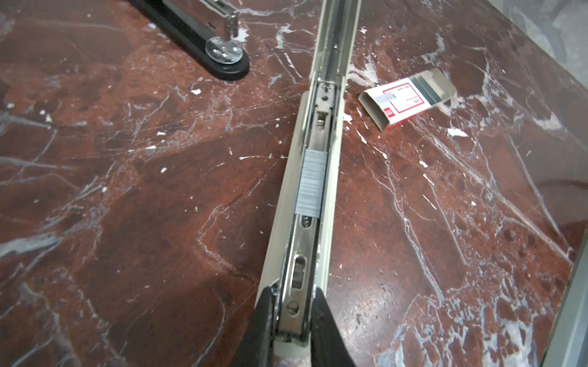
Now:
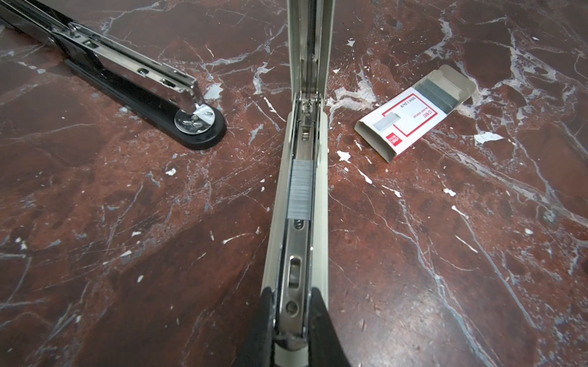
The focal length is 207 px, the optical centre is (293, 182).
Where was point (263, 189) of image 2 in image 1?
[277, 126]
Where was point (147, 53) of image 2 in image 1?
out of view
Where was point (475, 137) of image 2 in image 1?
[448, 130]
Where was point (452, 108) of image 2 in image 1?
[435, 103]
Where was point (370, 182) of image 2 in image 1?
[365, 142]
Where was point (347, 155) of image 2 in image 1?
[350, 118]
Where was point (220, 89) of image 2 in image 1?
[246, 34]
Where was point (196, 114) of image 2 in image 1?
[226, 46]
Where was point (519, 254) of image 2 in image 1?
[464, 216]
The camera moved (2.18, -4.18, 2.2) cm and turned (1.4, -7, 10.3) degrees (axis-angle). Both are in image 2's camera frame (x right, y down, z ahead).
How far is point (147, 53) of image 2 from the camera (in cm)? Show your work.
Same point in image 1: out of view, so can't triangulate
Estimated depth ≈ 19.8 cm
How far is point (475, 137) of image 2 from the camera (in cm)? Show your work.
Same point in image 1: (448, 130)
Lens distortion: small
With the camera's turn undone = (448, 130) rotated by (-1.4, 7, -10.3) degrees = (477, 98)
Parallax in y = 98 − 137 = -39 px
Pixels from centre = 98 − 182 = -84 px
Depth = (focal length × move down − pixels from centre × move ahead) / parallax = (207 × (-4.18) − (-84) × 2.2) / (-39) = (-865.26 − (-184.8)) / (-39) = -680.46 / (-39) = 17.4 cm
